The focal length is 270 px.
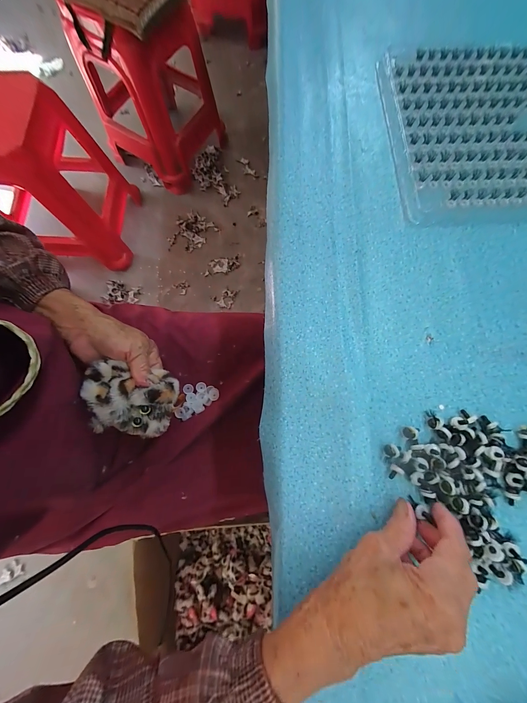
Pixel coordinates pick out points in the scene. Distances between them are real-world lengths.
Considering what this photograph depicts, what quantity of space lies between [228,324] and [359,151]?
0.996 ft

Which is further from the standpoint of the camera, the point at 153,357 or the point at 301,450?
the point at 153,357

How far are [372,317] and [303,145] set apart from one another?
23.9cm

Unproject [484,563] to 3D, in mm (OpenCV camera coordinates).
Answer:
(199, 191, 251)

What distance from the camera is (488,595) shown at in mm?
257

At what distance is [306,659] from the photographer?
0.632 feet

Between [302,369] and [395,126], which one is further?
[395,126]

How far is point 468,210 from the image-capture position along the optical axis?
1.058 feet

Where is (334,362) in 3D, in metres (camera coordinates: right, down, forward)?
(0.076, 0.011, 0.285)

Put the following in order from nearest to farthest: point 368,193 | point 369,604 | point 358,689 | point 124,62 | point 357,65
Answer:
point 369,604 → point 358,689 → point 368,193 → point 357,65 → point 124,62

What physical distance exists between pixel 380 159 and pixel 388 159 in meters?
0.01

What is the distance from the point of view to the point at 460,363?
0.959 feet

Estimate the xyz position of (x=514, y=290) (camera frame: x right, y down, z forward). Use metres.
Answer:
(0.292, -0.071, 0.309)

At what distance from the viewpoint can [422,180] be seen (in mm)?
323

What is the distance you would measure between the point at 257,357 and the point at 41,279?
0.30 m

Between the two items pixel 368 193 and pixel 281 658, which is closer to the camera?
pixel 281 658

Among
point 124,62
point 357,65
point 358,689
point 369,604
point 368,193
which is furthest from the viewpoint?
point 124,62

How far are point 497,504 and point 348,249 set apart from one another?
300 millimetres

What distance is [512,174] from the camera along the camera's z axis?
0.33 metres

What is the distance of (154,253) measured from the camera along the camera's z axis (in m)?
1.13

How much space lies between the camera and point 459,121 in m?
0.34

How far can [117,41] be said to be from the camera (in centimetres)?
75.4

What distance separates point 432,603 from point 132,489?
0.35 metres
